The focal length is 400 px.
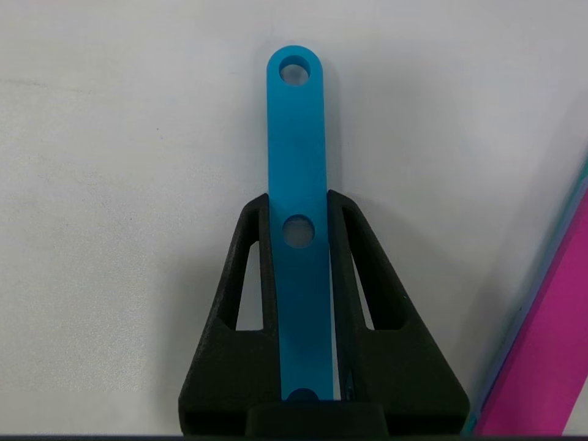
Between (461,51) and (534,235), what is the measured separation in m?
0.06

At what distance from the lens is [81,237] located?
0.12m

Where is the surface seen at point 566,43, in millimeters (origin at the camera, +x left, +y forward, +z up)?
(-90, 138, 58)

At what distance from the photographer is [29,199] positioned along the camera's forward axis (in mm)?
124

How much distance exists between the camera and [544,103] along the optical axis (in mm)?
135

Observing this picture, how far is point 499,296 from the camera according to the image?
0.420 feet

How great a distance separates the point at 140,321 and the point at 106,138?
0.06 m

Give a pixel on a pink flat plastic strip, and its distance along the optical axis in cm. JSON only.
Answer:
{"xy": [582, 294], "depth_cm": 11.7}

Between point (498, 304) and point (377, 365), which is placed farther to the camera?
point (498, 304)

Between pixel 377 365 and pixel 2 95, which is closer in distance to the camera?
pixel 377 365

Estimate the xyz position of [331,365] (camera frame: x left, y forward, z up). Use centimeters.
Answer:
(-1.1, 11.5, -4.2)

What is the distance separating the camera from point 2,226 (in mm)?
122

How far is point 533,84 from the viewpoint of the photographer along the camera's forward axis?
0.14 meters

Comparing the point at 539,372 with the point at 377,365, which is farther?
the point at 539,372

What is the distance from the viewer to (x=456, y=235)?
129 millimetres

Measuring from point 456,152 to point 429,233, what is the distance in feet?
0.09

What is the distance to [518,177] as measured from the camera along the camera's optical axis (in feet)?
0.43
